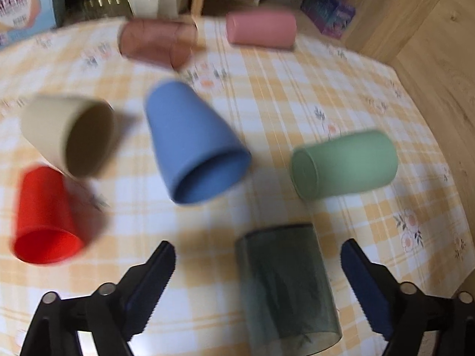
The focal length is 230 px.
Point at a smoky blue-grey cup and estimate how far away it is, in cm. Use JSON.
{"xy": [201, 157], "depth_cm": 14.4}
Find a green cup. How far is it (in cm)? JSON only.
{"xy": [356, 161], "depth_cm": 20.1}
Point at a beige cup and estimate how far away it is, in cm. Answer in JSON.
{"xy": [76, 148], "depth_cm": 16.7}
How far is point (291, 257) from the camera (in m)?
0.136
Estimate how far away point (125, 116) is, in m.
0.217
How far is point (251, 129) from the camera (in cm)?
25.8
